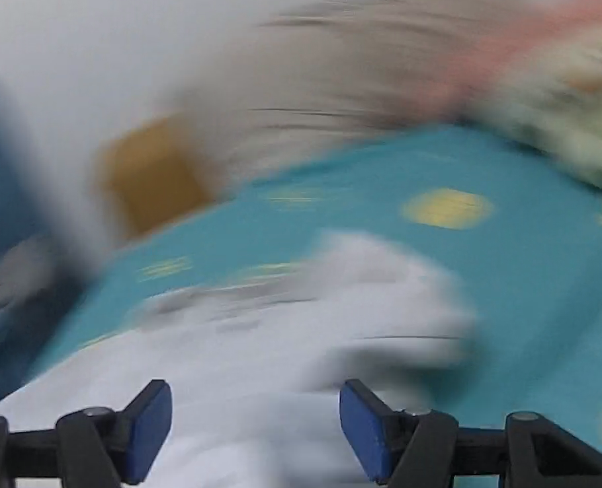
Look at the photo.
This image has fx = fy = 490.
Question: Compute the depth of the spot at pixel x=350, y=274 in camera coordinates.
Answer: 22.7 cm

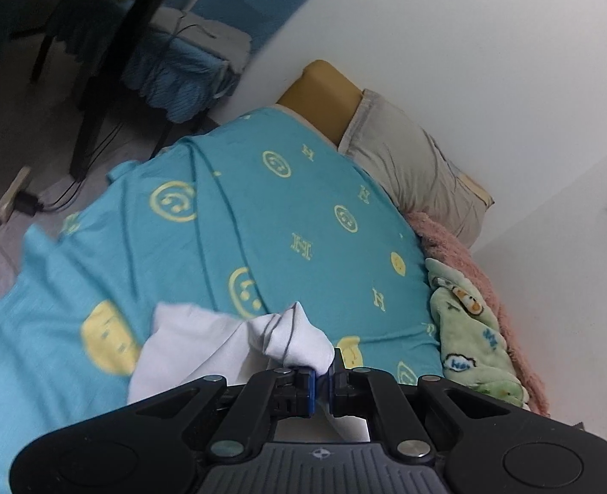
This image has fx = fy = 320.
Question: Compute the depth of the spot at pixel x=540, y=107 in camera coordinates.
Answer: 93.7 cm

